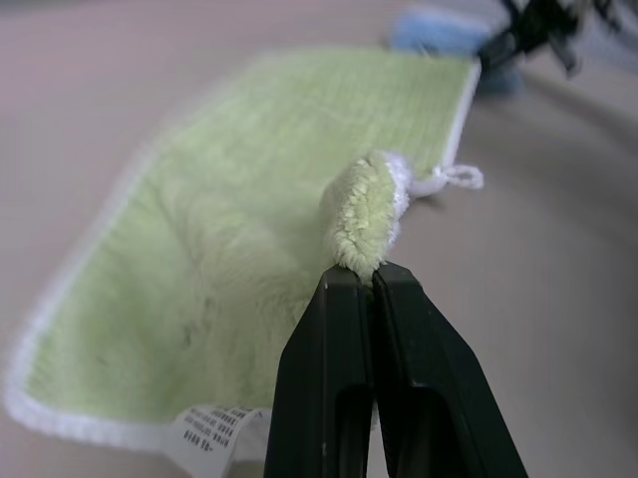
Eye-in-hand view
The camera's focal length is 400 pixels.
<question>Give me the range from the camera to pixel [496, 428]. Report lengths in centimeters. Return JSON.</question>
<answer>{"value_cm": 6}</answer>
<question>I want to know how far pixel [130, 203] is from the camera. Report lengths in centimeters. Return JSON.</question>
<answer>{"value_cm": 23}</answer>
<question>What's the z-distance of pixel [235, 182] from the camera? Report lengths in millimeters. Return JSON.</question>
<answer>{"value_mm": 244}</answer>
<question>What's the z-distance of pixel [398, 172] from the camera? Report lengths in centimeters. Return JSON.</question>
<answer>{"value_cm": 11}</answer>
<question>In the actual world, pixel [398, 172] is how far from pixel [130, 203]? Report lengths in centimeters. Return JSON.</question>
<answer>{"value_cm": 18}</answer>
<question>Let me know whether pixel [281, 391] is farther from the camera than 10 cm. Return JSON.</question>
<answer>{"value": false}</answer>
